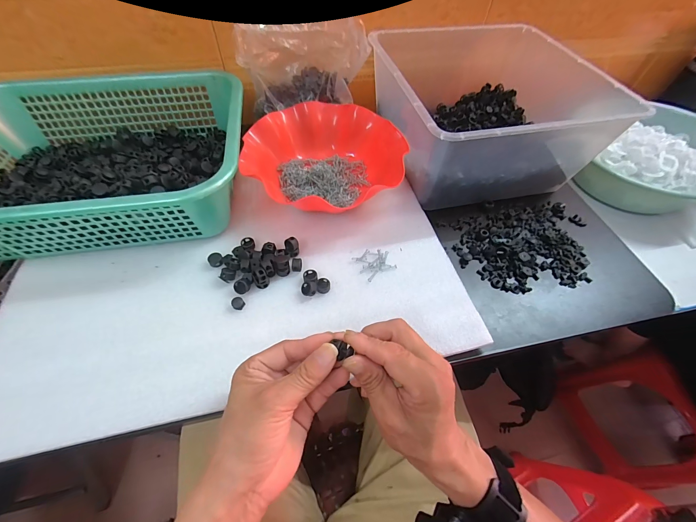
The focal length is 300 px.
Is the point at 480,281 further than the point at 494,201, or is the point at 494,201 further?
the point at 494,201

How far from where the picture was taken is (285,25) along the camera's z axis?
1.472 feet

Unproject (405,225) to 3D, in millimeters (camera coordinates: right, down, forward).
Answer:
(83, -52, 431)

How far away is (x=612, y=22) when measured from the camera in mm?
585

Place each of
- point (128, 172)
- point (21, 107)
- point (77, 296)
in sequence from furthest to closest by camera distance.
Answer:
1. point (21, 107)
2. point (128, 172)
3. point (77, 296)

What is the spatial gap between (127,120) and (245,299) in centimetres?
40.1

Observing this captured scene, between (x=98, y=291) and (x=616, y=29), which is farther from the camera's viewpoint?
(x=616, y=29)

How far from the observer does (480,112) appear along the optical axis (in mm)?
575

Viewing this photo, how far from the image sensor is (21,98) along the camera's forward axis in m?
0.451

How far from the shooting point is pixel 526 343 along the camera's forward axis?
345 mm

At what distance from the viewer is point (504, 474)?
26.5 cm

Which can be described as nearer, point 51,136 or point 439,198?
point 439,198

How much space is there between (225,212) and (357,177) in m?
0.204

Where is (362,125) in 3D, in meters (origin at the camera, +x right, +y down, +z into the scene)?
(0.023, -0.218, 0.481)

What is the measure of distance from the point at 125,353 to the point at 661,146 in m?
0.921

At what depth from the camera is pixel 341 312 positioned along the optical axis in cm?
34.6

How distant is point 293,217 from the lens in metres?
0.423

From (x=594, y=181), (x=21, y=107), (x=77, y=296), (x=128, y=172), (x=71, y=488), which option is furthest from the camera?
(x=71, y=488)

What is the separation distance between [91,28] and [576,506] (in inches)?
55.13

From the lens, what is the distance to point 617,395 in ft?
3.482

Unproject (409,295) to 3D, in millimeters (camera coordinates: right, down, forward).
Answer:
(74, 40, 357)

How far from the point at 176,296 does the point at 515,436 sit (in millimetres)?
1055

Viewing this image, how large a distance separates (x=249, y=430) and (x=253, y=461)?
2.0 centimetres
